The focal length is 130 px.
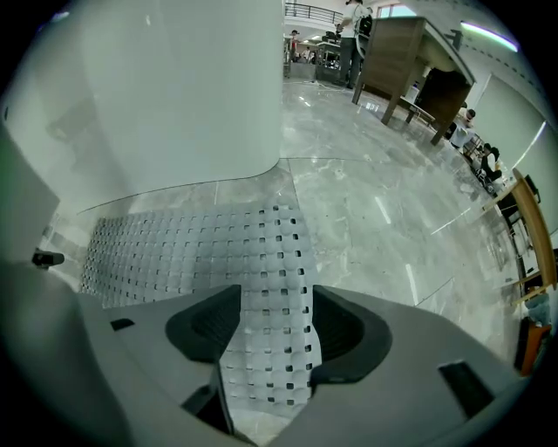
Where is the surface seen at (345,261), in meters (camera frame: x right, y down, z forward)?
(0.115, 0.069, 0.200)

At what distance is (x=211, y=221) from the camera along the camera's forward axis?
23.3 centimetres

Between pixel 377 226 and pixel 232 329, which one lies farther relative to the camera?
pixel 377 226

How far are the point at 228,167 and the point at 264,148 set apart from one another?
85 millimetres

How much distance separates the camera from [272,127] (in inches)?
8.85

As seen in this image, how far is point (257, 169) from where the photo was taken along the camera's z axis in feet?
0.929

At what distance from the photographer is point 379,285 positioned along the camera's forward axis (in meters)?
0.178

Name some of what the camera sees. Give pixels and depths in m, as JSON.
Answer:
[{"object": "mat", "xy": [182, 244], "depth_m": 0.209}]

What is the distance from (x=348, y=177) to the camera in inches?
11.82

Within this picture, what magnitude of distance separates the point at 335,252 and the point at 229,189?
0.806 ft

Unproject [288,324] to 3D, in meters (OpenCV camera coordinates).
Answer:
(0.016, 0.144, 0.154)

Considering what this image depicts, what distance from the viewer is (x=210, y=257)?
200 mm

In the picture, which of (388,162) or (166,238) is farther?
(388,162)

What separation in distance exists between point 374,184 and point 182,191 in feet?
1.588

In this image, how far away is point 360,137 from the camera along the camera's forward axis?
42.9 centimetres

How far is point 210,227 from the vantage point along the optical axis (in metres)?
0.226

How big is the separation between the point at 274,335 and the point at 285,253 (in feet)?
0.399

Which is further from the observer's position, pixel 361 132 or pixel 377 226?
pixel 361 132
